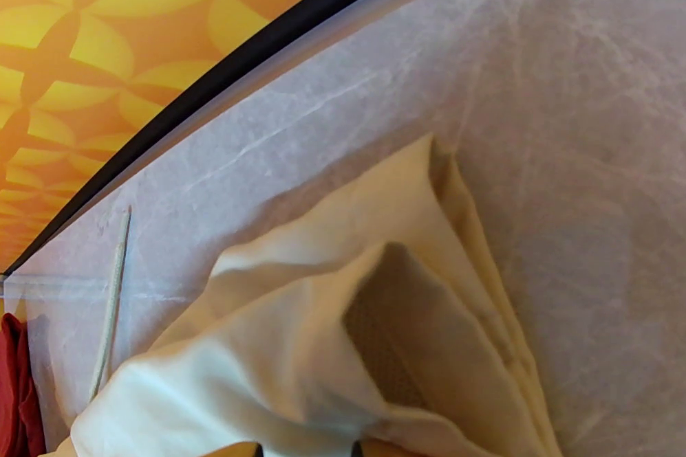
How far off is the cream cloth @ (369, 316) from the fingertips in each gripper direction?
right 1.2 cm, then up 2.7 cm, then forward 1.2 cm
